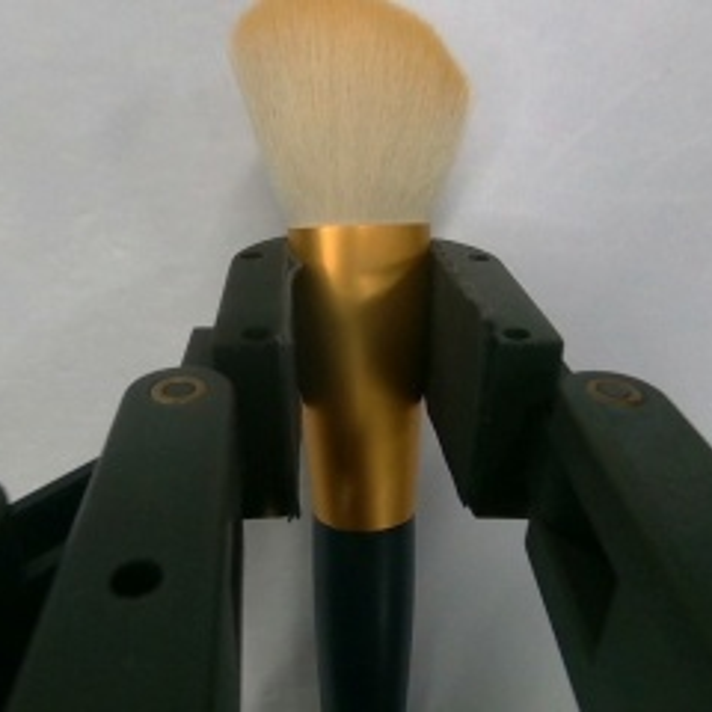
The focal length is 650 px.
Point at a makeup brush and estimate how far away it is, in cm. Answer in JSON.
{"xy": [351, 78], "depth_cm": 9.5}
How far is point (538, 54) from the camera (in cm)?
12.4
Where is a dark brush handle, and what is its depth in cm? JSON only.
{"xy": [363, 559], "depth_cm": 10.6}
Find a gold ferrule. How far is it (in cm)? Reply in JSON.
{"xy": [360, 298], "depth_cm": 10.2}
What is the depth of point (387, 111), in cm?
9.6
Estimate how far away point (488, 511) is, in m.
0.091
